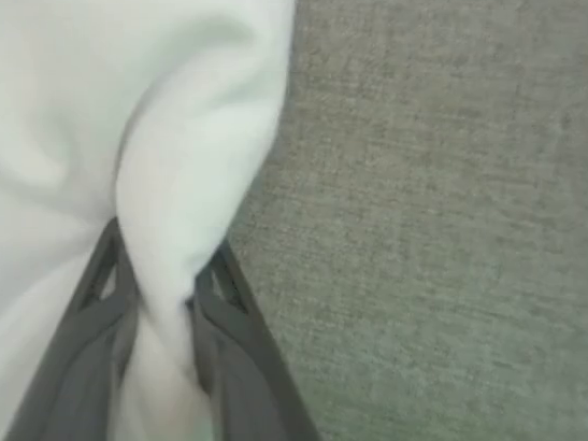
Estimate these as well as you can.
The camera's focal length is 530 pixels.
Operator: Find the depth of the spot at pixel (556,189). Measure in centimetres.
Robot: Approx. 11 cm.
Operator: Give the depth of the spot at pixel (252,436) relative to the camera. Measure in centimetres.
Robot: Approx. 6 cm.
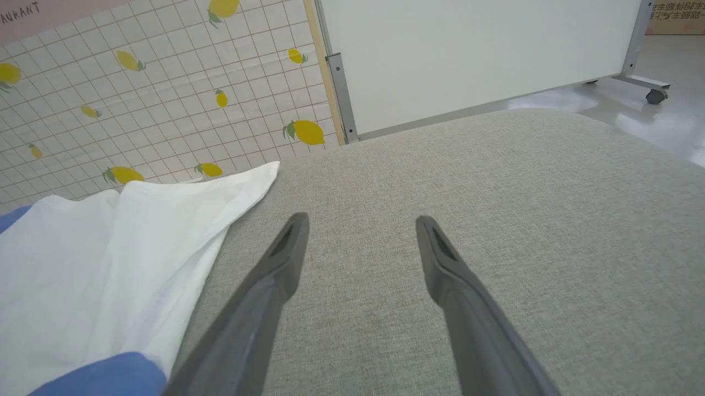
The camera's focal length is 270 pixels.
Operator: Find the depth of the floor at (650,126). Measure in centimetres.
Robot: Approx. 87 cm.
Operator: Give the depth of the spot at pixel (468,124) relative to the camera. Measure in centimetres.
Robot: Approx. 35 cm.
